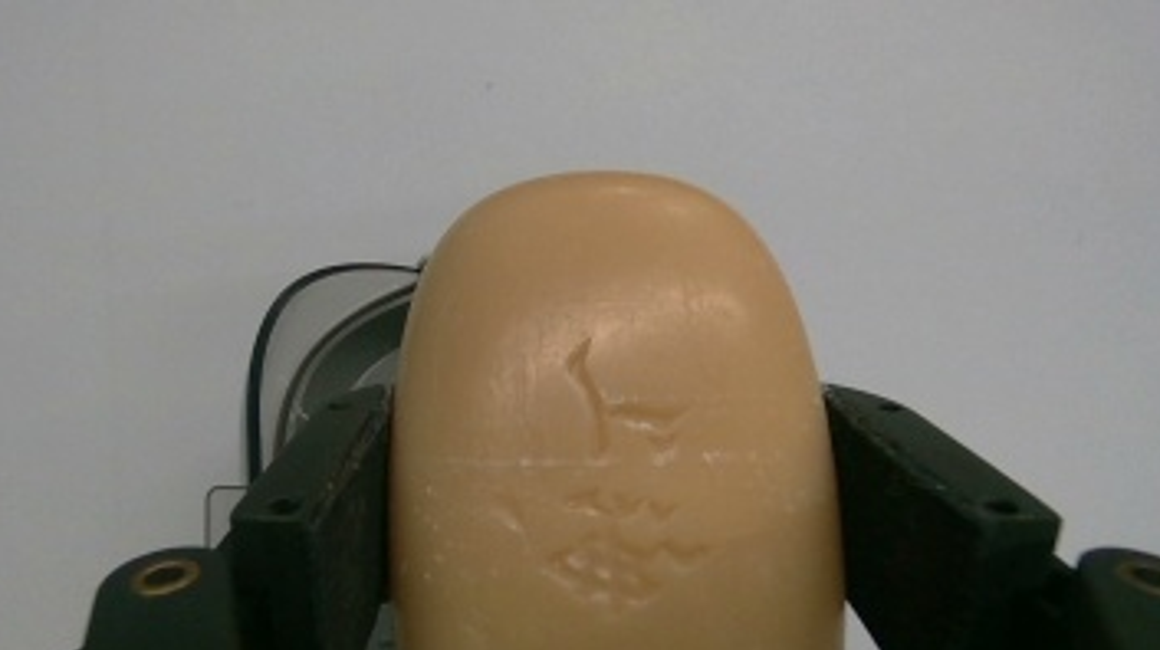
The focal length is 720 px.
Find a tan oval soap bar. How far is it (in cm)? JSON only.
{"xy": [619, 566], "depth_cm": 7.7}
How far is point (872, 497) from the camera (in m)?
0.083
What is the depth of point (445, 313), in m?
0.089
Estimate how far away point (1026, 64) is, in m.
0.288
